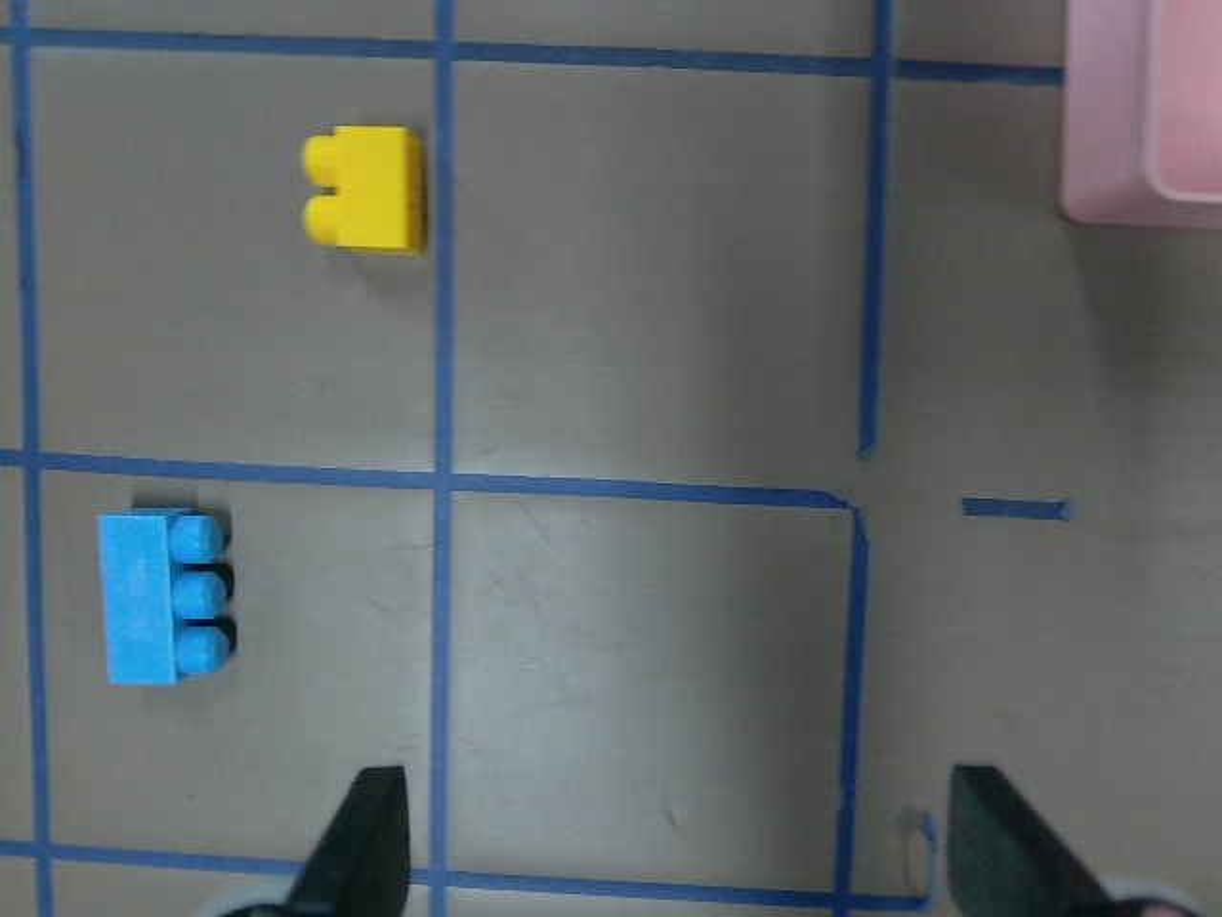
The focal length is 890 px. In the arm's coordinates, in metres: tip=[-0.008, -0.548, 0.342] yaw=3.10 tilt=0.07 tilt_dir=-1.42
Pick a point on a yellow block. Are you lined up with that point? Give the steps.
Yellow block: at (371, 167)
Spot straight below the gripper: (651, 535)
Gap right in the picture ≈ -0.144 m
Gap up in the picture ≈ 0.203 m
Picture right, in the arm's axes = (cos(yaw), sin(yaw)) = (cos(3.10), sin(3.10)) = (-0.999, 0.042)
Picture up, in the arm's axes = (-sin(yaw), cos(yaw)) = (-0.042, -0.999)
Move = gap right × picture right + gap up × picture up = -0.144 × (-0.999, 0.042) + 0.203 × (-0.042, -0.999) = (0.135, -0.209) m
Target = tip + move = (-0.008, -0.548) + (0.135, -0.209) = (0.127, -0.757) m
Length of the move = √(0.135² + (-0.209)²) = 0.249 m
Lined up (within 0.02 m)? 0.249 ≥ 0.02, so no
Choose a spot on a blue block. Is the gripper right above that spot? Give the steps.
Blue block: at (149, 549)
Spot straight below the gripper: (651, 535)
Gap right in the picture ≈ -0.276 m
Gap up in the picture ≈ 0.003 m
Picture right, in the arm's axes = (cos(yaw), sin(yaw)) = (cos(3.10), sin(3.10)) = (-0.999, 0.042)
Picture up, in the arm's axes = (-sin(yaw), cos(yaw)) = (-0.042, -0.999)
Move = gap right × picture right + gap up × picture up = -0.276 × (-0.999, 0.042) + 0.003 × (-0.042, -0.999) = (0.276, -0.015) m
Target = tip + move = (-0.008, -0.548) + (0.276, -0.015) = (0.268, -0.563) m
Length of the move = √(0.276² + (-0.015)²) = 0.276 m
Lined up (within 0.02 m)? 0.276 ≥ 0.02, so no
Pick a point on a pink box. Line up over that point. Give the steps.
Pink box: at (1142, 67)
Spot straight below the gripper: (651, 535)
Gap right in the picture ≈ 0.224 m
Gap up in the picture ≈ 0.220 m
Picture right, in the arm's axes = (cos(yaw), sin(yaw)) = (cos(3.10), sin(3.10)) = (-0.999, 0.042)
Picture up, in the arm's axes = (-sin(yaw), cos(yaw)) = (-0.042, -0.999)
Move = gap right × picture right + gap up × picture up = 0.224 × (-0.999, 0.042) + 0.220 × (-0.042, -0.999) = (-0.233, -0.210) m
Target = tip + move = (-0.008, -0.548) + (-0.233, -0.210) = (-0.241, -0.758) m
Length of the move = √((-0.233)² + (-0.210)²) = 0.314 m
Already lined up (within 0.02 m)? 0.314 ≥ 0.02, so no
